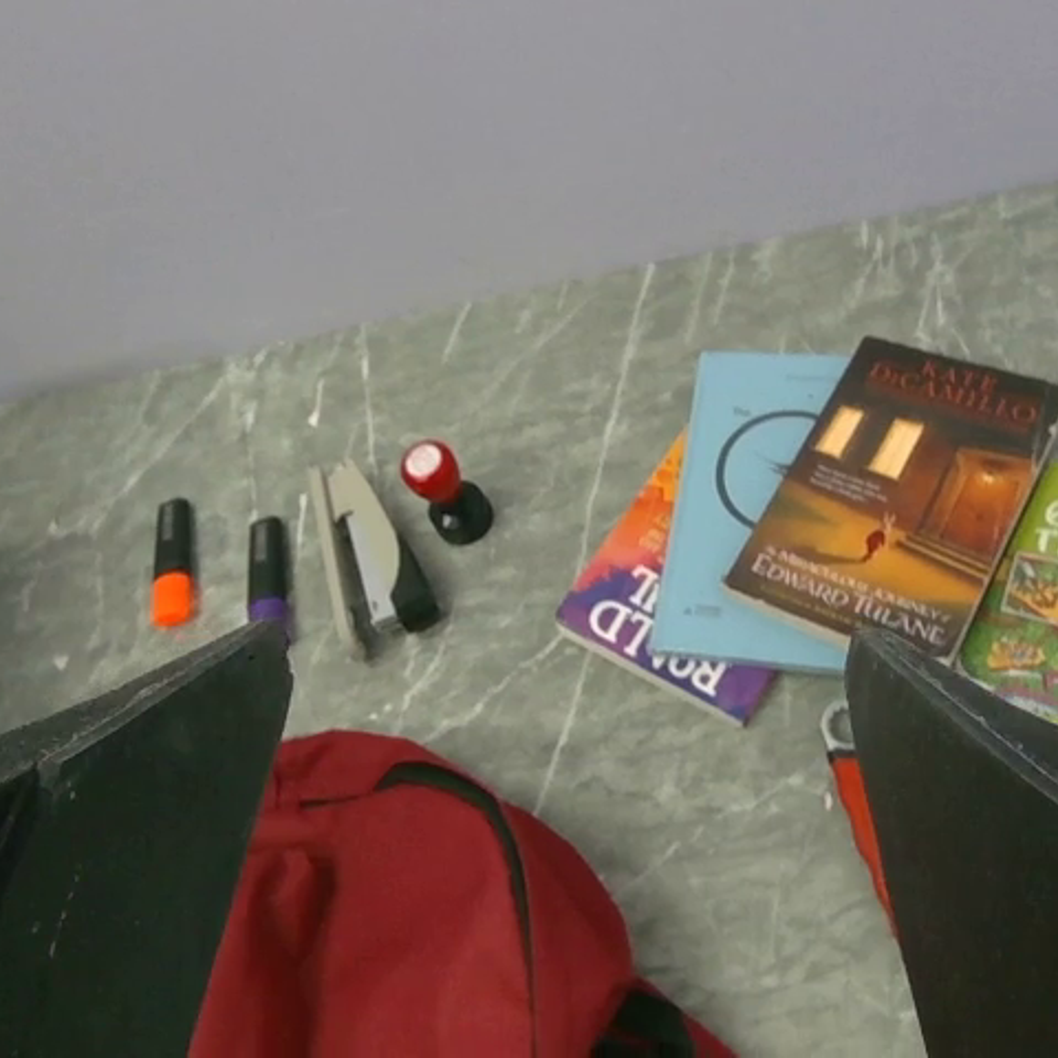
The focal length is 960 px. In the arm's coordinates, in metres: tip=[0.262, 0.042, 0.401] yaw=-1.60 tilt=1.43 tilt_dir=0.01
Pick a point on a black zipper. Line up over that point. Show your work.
Black zipper: at (415, 772)
Going straight down, the gripper lands at: (791, 965)
Offset right in the image ≈ -0.183 m
Offset up in the image ≈ 0.092 m
Image right, in the arm's axes = (cos(yaw), sin(yaw)) = (cos(-1.60), sin(-1.60)) = (-0.029, -1.000)
Image up, in the arm's axes = (-sin(yaw), cos(yaw)) = (1.000, -0.029)
Move = offset right × image right + offset up × image up = -0.183 × (-0.029, -1.000) + 0.092 × (1.000, -0.029) = (0.097, 0.180) m
Target = tip + move = (0.262, 0.042) + (0.097, 0.180) = (0.359, 0.222) m
Distance to move = √(0.097² + 0.180²) = 0.204 m
Lined up to begin with (within 0.02 m)? 0.204 ≥ 0.02, so no
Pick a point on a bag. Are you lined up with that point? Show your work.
Bag: at (422, 942)
Going straight down, the gripper lands at: (791, 965)
Offset right in the image ≈ -0.165 m
Offset up in the image ≈ 0.005 m
Image right, in the arm's axes = (cos(yaw), sin(yaw)) = (cos(-1.60), sin(-1.60)) = (-0.029, -1.000)
Image up, in the arm's axes = (-sin(yaw), cos(yaw)) = (1.000, -0.029)
Move = offset right × image right + offset up × image up = -0.165 × (-0.029, -1.000) + 0.005 × (1.000, -0.029) = (0.010, 0.165) m
Target = tip + move = (0.262, 0.042) + (0.010, 0.165) = (0.272, 0.207) m
Distance to move = √(0.010² + 0.165²) = 0.165 m
Lined up (within 0.02 m)? 0.165 ≥ 0.02, so no
